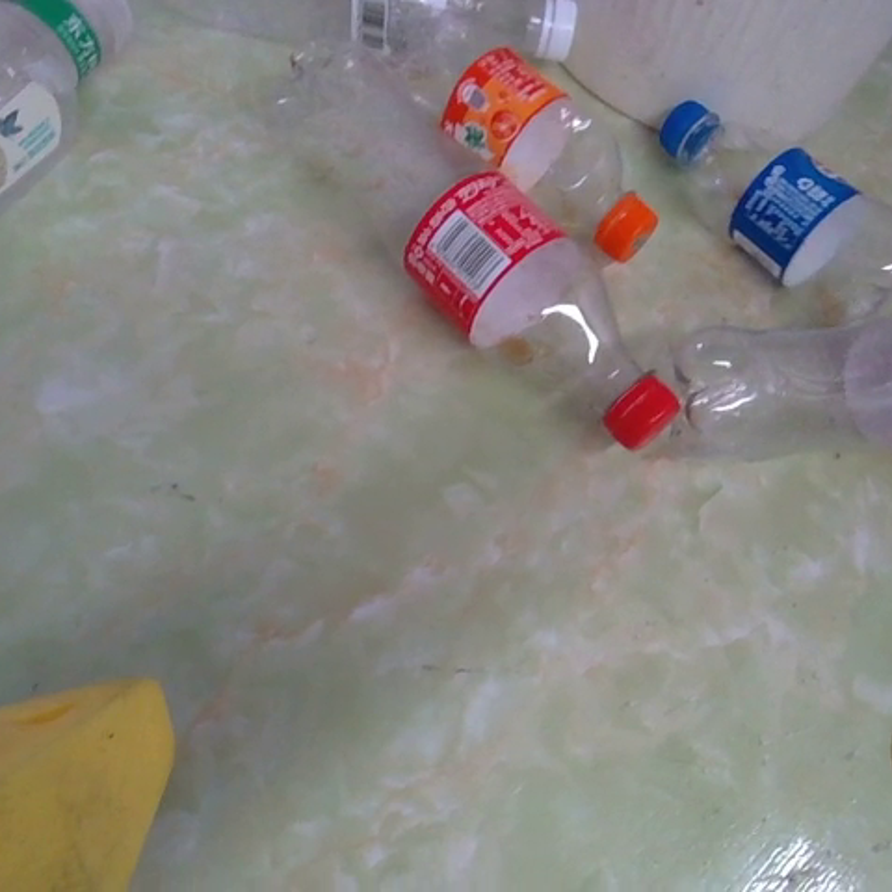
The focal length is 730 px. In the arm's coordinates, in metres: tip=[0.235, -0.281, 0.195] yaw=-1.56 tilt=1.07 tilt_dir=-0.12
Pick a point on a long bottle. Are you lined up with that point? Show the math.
Long bottle: at (876, 381)
Where the gripper would land if lowered straight down: (415, 799)
Error right in the picture ≈ 0.176 m
Error up in the picture ≈ 0.160 m
Picture right, in the arm's axes = (cos(yaw), sin(yaw)) = (cos(-1.56), sin(-1.56)) = (0.011, -1.000)
Picture up, in the arm's axes = (-sin(yaw), cos(yaw)) = (1.000, 0.011)
Move = error right * picture right + error up * picture up = 0.176 * (0.011, -1.000) + 0.160 * (1.000, 0.011) = (0.162, -0.174) m
New position = tip + move = (0.235, -0.281) + (0.162, -0.174) = (0.397, -0.455) m
Distance to move = sqrt(0.162^2 + (-0.174)^2) = 0.238 m
Lined up (within 0.02 m)? 0.238 >= 0.02, so no
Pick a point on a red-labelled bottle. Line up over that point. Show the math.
Red-labelled bottle: at (523, 287)
Where the gripper would land if lowered straight down: (415, 799)
Error right in the picture ≈ 0.022 m
Error up in the picture ≈ 0.179 m
Picture right, in the arm's axes = (cos(yaw), sin(yaw)) = (cos(-1.56), sin(-1.56)) = (0.011, -1.000)
Picture up, in the arm's axes = (-sin(yaw), cos(yaw)) = (1.000, 0.011)
Move = error right * picture right + error up * picture up = 0.022 * (0.011, -1.000) + 0.179 * (1.000, 0.011) = (0.179, -0.020) m
New position = tip + move = (0.235, -0.281) + (0.179, -0.020) = (0.414, -0.301) m
Distance to move = sqrt(0.179^2 + (-0.020)^2) = 0.180 m
Lined up already (within 0.02 m)? 0.180 >= 0.02, so no
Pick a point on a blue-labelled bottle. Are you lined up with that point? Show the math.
Blue-labelled bottle: at (792, 207)
Where the gripper would land if lowered straight down: (415, 799)
Error right in the picture ≈ 0.159 m
Error up in the picture ≈ 0.266 m
Picture right, in the arm's axes = (cos(yaw), sin(yaw)) = (cos(-1.56), sin(-1.56)) = (0.011, -1.000)
Picture up, in the arm's axes = (-sin(yaw), cos(yaw)) = (1.000, 0.011)
Move = error right * picture right + error up * picture up = 0.159 * (0.011, -1.000) + 0.266 * (1.000, 0.011) = (0.268, -0.156) m
New position = tip + move = (0.235, -0.281) + (0.268, -0.156) = (0.503, -0.437) m
Distance to move = sqrt(0.268^2 + (-0.156)^2) = 0.310 m
Lined up (within 0.02 m)? 0.310 >= 0.02, so no
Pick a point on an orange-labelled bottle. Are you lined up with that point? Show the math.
Orange-labelled bottle: at (541, 131)
Where the gripper would land if lowered straight down: (415, 799)
Error right in the picture ≈ 0.030 m
Error up in the picture ≈ 0.280 m
Picture right, in the arm's axes = (cos(yaw), sin(yaw)) = (cos(-1.56), sin(-1.56)) = (0.011, -1.000)
Picture up, in the arm's axes = (-sin(yaw), cos(yaw)) = (1.000, 0.011)
Move = error right * picture right + error up * picture up = 0.030 * (0.011, -1.000) + 0.280 * (1.000, 0.011) = (0.280, -0.027) m
New position = tip + move = (0.235, -0.281) + (0.280, -0.027) = (0.515, -0.308) m
Distance to move = sqrt(0.280^2 + (-0.027)^2) = 0.281 m
Lined up (within 0.02 m)? 0.281 >= 0.02, so no
